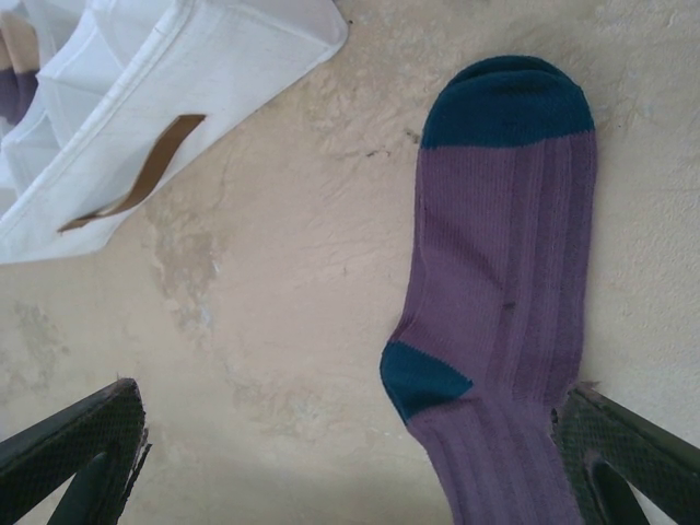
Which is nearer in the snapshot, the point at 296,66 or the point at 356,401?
the point at 296,66

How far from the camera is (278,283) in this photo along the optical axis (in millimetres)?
296

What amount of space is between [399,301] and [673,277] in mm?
127

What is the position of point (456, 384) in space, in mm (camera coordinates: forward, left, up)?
(217, -55, -63)

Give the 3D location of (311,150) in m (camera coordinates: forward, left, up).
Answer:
(0.269, 0.023, 0.068)

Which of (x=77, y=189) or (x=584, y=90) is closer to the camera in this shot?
(x=584, y=90)

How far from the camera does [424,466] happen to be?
248 mm

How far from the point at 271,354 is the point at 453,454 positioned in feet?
0.464

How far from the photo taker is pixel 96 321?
17.41 inches

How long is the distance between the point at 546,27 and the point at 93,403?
0.219 metres

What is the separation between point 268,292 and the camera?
0.992 ft

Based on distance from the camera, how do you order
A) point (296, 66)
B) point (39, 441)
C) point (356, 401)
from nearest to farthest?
point (39, 441) < point (296, 66) < point (356, 401)

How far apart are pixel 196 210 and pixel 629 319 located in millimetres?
291

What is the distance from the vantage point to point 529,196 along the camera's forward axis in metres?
0.189

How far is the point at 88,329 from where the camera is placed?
455mm

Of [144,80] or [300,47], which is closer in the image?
[144,80]

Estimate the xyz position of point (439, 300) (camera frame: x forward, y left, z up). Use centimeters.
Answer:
(22.1, -4.7, -2.1)

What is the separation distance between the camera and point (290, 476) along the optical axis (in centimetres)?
31.0

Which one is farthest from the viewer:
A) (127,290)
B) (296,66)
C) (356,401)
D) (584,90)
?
(127,290)

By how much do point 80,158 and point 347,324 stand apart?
0.588 feet

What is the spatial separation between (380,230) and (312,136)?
0.245 ft

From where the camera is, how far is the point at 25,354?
0.556 m

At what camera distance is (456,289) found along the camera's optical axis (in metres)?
0.214
